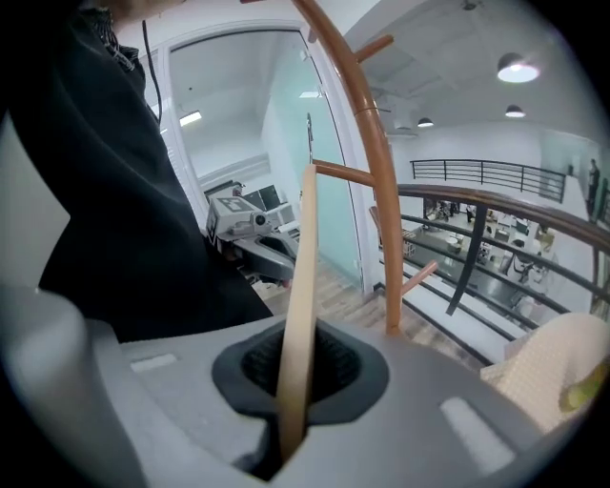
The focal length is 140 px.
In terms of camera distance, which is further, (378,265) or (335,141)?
(378,265)

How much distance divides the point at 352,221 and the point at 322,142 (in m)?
0.688

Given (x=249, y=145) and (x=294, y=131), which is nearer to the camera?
(x=294, y=131)

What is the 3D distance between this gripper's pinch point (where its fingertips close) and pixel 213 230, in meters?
0.195

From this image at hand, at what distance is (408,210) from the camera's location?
587.1 centimetres

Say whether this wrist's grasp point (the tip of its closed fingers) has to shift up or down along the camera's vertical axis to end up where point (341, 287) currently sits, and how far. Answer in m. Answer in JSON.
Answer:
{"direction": "down", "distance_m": 0.459}

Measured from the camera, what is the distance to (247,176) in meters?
3.302

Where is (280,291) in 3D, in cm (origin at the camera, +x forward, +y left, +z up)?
(182.6, 32.4, -63.2)

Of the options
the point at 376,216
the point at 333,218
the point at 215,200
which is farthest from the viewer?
the point at 333,218

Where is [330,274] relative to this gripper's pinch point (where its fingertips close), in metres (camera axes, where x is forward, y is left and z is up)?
(1.744, -0.334, -0.366)

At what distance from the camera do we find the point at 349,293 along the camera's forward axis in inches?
58.54

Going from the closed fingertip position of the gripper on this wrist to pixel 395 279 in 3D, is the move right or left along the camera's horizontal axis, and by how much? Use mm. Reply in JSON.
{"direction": "right", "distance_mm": 167}

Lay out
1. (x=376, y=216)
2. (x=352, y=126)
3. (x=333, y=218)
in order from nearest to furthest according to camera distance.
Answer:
(x=376, y=216), (x=352, y=126), (x=333, y=218)

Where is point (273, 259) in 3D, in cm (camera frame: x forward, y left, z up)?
(17.2, 3.9, -2.0)

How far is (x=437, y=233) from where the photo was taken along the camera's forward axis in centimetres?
550.6

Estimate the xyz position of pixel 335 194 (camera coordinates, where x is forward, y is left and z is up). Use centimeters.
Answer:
(119.9, -25.7, 41.8)

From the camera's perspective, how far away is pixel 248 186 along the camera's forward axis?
3.393 m

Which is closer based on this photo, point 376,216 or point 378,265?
point 376,216

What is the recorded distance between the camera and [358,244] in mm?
1183

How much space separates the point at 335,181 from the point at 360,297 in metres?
1.150

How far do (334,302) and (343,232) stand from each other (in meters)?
0.742

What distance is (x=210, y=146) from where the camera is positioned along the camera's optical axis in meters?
2.731

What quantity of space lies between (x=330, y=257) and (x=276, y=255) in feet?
5.754

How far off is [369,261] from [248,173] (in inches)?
135.35

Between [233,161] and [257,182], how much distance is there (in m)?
0.817

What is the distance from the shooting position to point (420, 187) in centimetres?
74.2

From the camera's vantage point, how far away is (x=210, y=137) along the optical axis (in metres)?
2.650
